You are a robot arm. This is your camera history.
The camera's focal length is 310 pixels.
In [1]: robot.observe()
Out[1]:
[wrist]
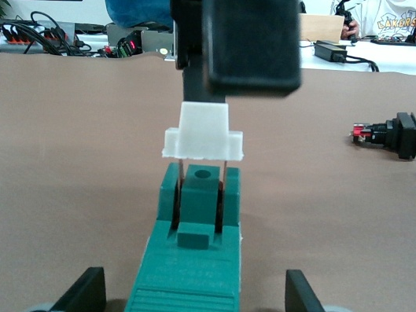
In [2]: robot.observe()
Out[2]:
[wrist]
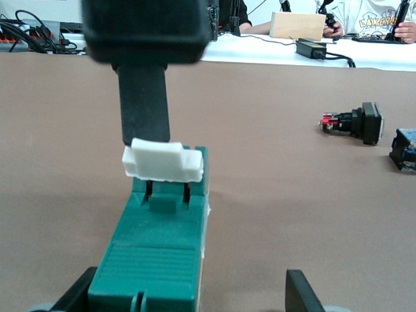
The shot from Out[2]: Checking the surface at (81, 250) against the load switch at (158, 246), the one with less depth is the load switch at (158, 246).
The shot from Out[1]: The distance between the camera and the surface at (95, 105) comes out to 39.8 cm.
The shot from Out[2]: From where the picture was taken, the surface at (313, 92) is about 49.6 cm away.
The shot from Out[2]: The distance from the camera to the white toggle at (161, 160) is 14.4 cm.
